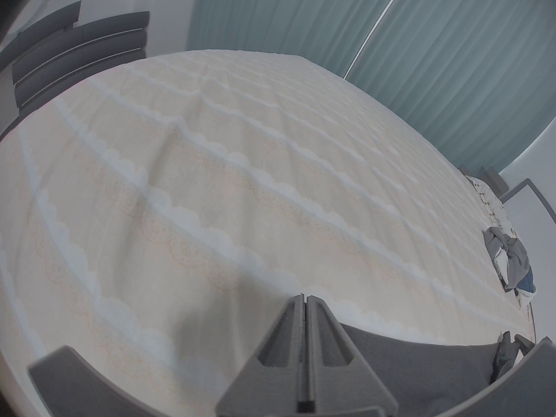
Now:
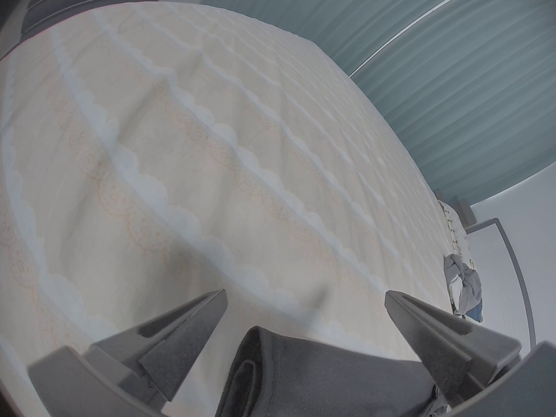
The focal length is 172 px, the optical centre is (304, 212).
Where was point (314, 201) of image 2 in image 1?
[332, 202]
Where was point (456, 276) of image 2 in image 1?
[499, 249]
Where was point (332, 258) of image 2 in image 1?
[360, 251]
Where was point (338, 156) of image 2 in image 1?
[347, 155]
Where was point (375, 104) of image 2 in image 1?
[376, 97]
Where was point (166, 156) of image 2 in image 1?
[193, 188]
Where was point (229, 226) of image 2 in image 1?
[256, 236]
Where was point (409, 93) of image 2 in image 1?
[406, 76]
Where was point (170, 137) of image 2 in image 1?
[192, 173]
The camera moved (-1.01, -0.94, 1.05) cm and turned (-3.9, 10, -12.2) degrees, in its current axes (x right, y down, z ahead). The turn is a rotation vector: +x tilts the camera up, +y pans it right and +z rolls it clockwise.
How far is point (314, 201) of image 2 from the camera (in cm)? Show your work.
In image 1: (332, 202)
Lens distortion: small
Without the rotation = (332, 202) rotated by (3.9, -10, 12.2) degrees = (305, 193)
Disparity in x = 305 - 314 = -9 px, too small to triangulate
Estimated depth ≈ 17.8 cm
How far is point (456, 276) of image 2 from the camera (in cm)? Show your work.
In image 1: (499, 249)
Lens distortion: too large to triangulate
Estimated depth ≈ 46.9 cm
